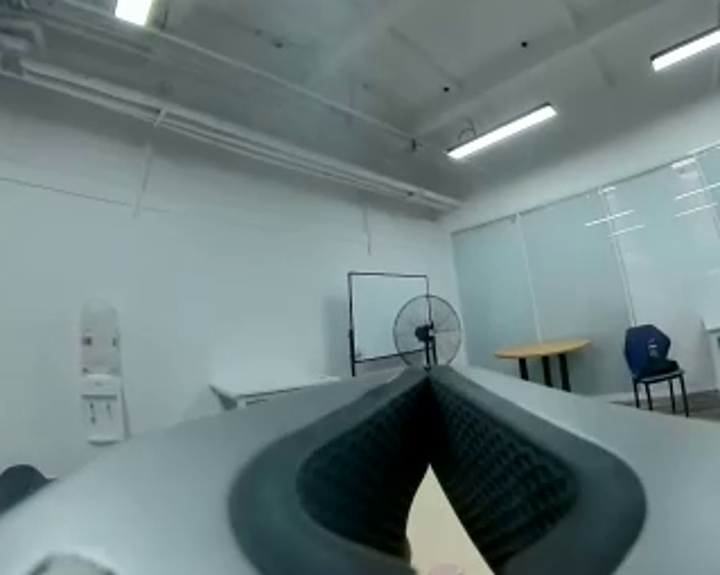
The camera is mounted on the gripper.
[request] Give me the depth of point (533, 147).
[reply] roughly 368.7 centimetres
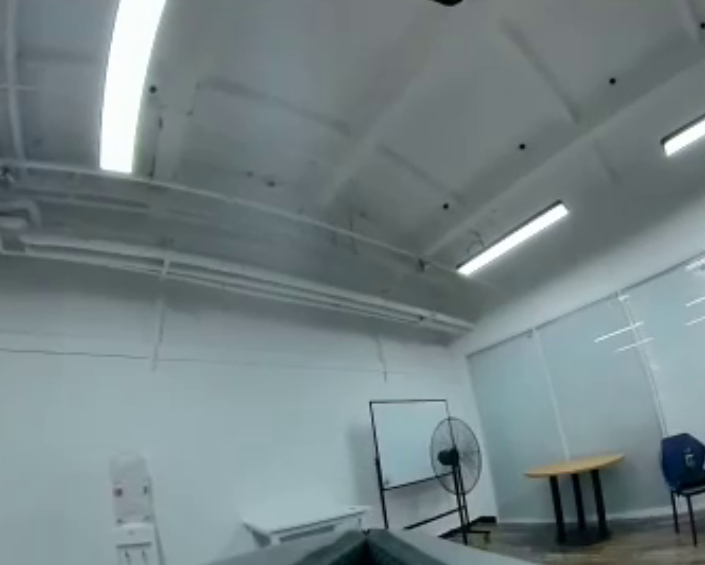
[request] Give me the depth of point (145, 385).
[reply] roughly 219.3 centimetres
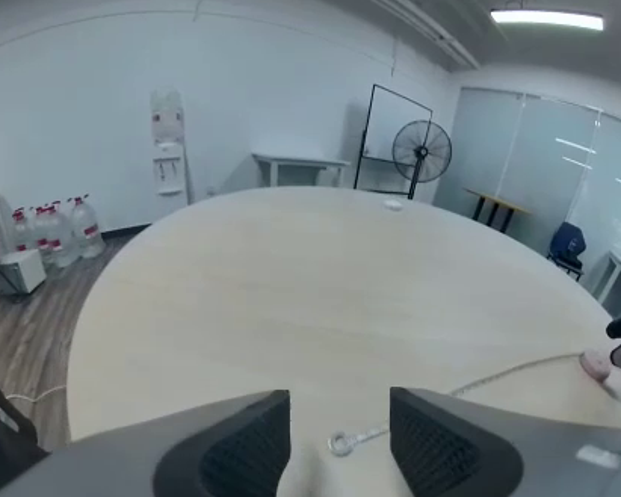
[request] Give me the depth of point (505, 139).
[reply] roughly 250.0 centimetres
